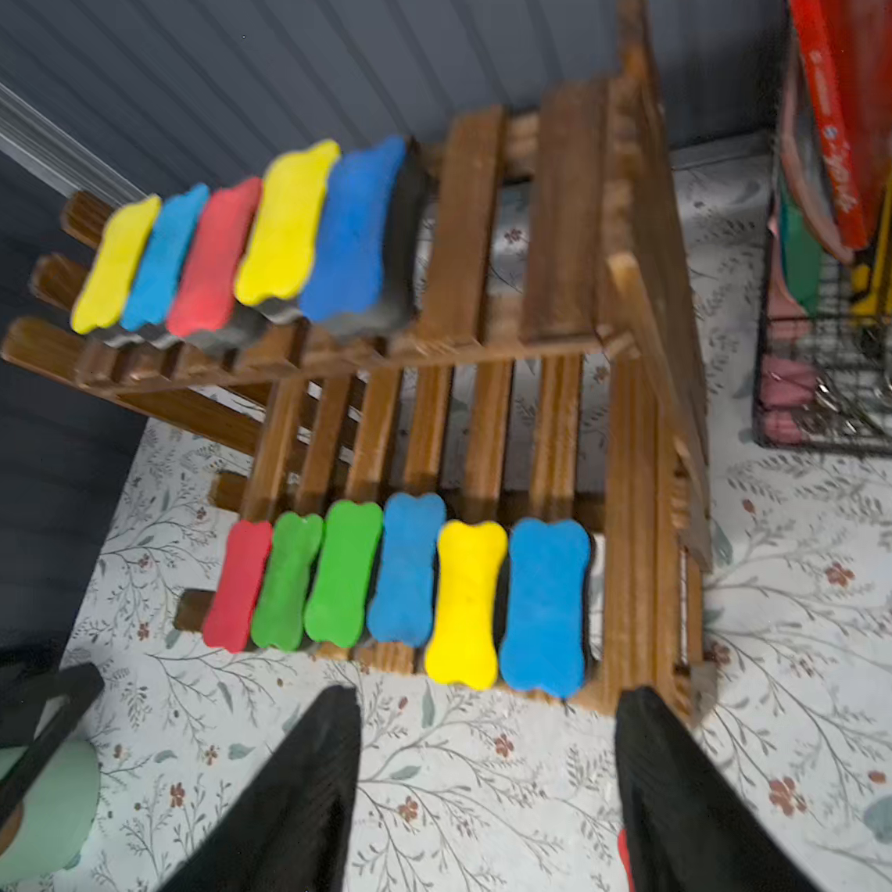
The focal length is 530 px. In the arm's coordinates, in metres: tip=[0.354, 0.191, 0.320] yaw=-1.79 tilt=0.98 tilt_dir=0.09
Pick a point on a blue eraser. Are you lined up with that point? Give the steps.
Blue eraser: pixel (549, 548)
Going straight down, the gripper lands at: (686, 695)
Gap right in the picture ~ -0.035 m
Gap up in the picture ~ 0.059 m
Picture right, in the arm's axes = (cos(yaw), sin(yaw)) = (cos(-1.79), sin(-1.79)) = (-0.217, -0.976)
Picture up, in the arm's axes = (-sin(yaw), cos(yaw)) = (0.976, -0.217)
Move = gap right * picture right + gap up * picture up = -0.035 * (-0.217, -0.976) + 0.059 * (0.976, -0.217) = (0.065, 0.021) m
Target = tip + move = (0.354, 0.191) + (0.065, 0.021) = (0.419, 0.212) m
Distance to move = sqrt(0.065**2 + 0.021**2) = 0.068 m
Lined up (within 0.02 m)? 0.068 >= 0.02, so no
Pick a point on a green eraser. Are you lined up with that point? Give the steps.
Green eraser: pixel (352, 528)
Going straight down, the gripper lands at: (686, 695)
Gap right in the picture ~ -0.151 m
Gap up in the picture ~ 0.078 m
Picture right, in the arm's axes = (cos(yaw), sin(yaw)) = (cos(-1.79), sin(-1.79)) = (-0.217, -0.976)
Picture up, in the arm's axes = (-sin(yaw), cos(yaw)) = (0.976, -0.217)
Move = gap right * picture right + gap up * picture up = -0.151 * (-0.217, -0.976) + 0.078 * (0.976, -0.217) = (0.109, 0.130) m
Target = tip + move = (0.354, 0.191) + (0.109, 0.130) = (0.463, 0.321) m
Distance to move = sqrt(0.109**2 + 0.130**2) = 0.170 m
Lined up (within 0.02 m)? 0.170 >= 0.02, so no
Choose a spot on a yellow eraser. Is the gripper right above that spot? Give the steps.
Yellow eraser: pixel (274, 274)
Going straight down, the gripper lands at: (686, 695)
Gap right in the picture ~ -0.099 m
Gap up in the picture ~ 0.135 m
Picture right, in the arm's axes = (cos(yaw), sin(yaw)) = (cos(-1.79), sin(-1.79)) = (-0.217, -0.976)
Picture up, in the arm's axes = (-sin(yaw), cos(yaw)) = (0.976, -0.217)
Move = gap right * picture right + gap up * picture up = -0.099 * (-0.217, -0.976) + 0.135 * (0.976, -0.217) = (0.153, 0.067) m
Target = tip + move = (0.354, 0.191) + (0.153, 0.067) = (0.507, 0.258) m
Distance to move = sqrt(0.153**2 + 0.067**2) = 0.167 m
Lined up (within 0.02 m)? 0.167 >= 0.02, so no
